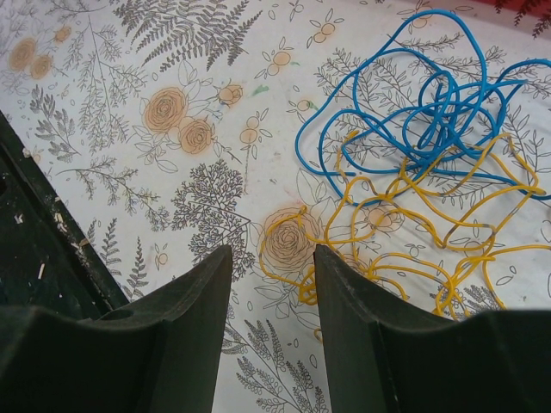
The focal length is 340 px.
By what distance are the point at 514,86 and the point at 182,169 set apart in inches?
8.25

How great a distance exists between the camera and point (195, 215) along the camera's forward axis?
230 mm

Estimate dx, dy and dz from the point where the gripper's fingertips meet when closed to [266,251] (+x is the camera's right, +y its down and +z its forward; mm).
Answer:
(-4, 6, 57)

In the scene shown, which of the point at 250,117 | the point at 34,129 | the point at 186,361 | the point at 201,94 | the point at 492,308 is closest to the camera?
the point at 186,361

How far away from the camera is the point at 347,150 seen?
205mm

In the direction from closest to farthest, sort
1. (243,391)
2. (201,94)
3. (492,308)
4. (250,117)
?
(492,308), (243,391), (250,117), (201,94)

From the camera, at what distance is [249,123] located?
0.233 metres

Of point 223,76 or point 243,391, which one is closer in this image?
point 243,391

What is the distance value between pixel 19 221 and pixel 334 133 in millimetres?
284

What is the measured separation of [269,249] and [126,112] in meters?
0.174

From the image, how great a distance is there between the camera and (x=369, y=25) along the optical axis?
0.220m

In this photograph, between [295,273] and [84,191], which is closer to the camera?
[295,273]

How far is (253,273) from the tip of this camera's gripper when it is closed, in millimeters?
61

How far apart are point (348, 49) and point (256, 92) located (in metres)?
0.068

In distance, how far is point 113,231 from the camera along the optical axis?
0.251m

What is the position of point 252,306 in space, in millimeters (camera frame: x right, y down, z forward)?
(-14, 57, 201)

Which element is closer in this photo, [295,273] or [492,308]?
[492,308]

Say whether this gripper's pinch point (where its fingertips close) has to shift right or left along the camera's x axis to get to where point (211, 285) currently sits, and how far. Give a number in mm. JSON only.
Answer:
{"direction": "left", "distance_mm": 18}

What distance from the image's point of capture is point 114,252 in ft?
0.806

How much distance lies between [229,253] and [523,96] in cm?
17.5

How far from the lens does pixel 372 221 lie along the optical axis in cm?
19.0

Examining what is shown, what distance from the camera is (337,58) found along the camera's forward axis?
0.729 feet

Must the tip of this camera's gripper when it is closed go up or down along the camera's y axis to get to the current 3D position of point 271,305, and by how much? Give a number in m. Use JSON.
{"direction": "down", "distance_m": 0.037}

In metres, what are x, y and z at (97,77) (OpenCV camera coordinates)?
(-0.159, -0.119, 0.300)

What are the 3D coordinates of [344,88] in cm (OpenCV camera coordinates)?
(4.4, -7.8, 21.6)

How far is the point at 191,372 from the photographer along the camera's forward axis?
8.0 cm

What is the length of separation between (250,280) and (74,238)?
16.8 centimetres
